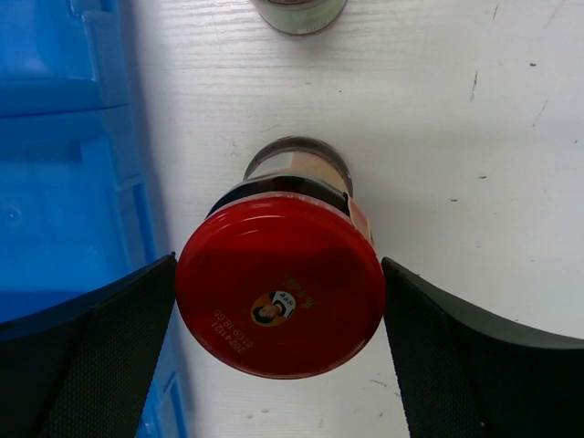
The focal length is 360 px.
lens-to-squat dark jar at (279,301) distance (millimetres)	109
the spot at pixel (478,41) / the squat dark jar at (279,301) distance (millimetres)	189
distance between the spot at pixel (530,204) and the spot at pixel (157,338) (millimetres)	234
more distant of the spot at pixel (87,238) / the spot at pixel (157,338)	spot at pixel (87,238)
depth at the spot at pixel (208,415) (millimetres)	320
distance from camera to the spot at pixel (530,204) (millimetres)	230
